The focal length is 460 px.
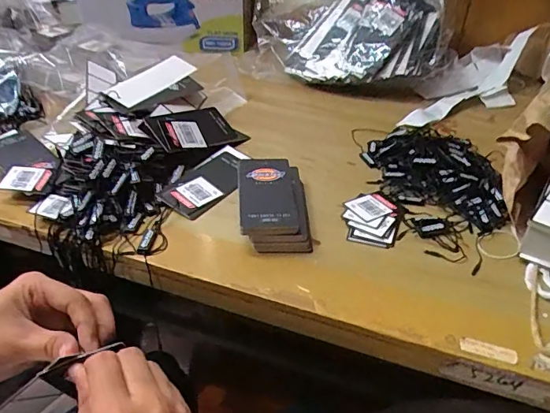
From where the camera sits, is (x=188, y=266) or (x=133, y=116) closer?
(x=188, y=266)

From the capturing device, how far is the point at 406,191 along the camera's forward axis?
479mm

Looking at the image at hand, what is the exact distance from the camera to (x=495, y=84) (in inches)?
26.37

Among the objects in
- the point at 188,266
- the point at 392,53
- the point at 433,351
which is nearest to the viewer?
the point at 433,351

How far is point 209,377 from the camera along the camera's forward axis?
1.27 metres

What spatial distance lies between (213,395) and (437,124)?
0.98 metres

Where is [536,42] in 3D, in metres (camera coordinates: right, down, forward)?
(0.381, -0.238, 0.677)

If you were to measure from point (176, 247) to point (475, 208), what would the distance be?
285 millimetres

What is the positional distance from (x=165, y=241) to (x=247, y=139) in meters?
0.20

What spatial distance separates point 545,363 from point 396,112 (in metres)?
0.38

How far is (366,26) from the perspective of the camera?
0.65 m

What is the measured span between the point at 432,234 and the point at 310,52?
37.0 cm

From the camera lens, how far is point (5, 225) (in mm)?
432

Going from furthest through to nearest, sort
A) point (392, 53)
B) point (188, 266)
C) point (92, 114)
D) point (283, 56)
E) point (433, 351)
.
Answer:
point (283, 56) → point (392, 53) → point (92, 114) → point (188, 266) → point (433, 351)

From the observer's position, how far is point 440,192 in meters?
0.47

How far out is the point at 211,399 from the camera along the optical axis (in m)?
1.26

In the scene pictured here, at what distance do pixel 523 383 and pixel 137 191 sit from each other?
1.148ft

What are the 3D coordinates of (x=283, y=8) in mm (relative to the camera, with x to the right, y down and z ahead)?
(14, -331, 776)

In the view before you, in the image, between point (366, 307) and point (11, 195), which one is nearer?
point (366, 307)

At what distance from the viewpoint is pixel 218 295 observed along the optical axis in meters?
0.38

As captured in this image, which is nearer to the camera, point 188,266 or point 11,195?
point 188,266

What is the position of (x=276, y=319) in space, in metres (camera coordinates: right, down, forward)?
(0.001, 0.091, 0.373)

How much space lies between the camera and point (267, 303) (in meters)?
0.36
